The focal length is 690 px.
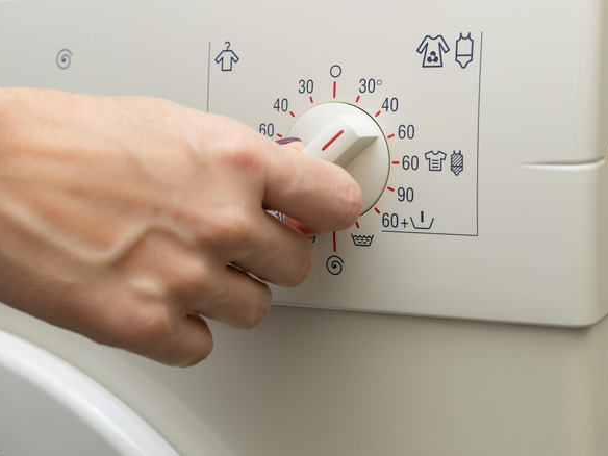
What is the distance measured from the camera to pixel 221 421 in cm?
37

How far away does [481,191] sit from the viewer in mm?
313

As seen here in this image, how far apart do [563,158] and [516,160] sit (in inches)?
0.7

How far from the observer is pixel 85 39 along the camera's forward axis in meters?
0.38

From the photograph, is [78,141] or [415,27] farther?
[415,27]

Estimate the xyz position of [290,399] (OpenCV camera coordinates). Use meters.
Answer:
(-0.01, 0.09, 0.36)

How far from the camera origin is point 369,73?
324mm

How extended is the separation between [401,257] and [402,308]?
0.08 feet

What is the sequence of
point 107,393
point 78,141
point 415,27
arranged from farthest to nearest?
point 107,393 → point 415,27 → point 78,141

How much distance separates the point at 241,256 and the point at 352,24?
12 cm

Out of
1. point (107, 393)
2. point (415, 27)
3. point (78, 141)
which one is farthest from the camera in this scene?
point (107, 393)

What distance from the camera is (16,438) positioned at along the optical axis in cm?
37

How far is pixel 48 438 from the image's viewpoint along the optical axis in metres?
0.36

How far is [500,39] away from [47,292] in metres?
0.22

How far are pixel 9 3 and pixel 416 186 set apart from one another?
26 centimetres

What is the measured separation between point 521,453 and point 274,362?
0.42 feet

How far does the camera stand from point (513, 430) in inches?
12.8

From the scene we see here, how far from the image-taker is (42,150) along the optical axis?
0.26 meters

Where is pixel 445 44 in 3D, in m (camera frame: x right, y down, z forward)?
(0.06, -0.08, 0.31)

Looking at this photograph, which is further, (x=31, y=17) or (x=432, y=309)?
(x=31, y=17)

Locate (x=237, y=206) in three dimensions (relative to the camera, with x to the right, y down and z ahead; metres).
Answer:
(-0.03, -0.01, 0.28)

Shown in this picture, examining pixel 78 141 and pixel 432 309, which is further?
pixel 432 309

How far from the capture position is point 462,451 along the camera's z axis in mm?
333
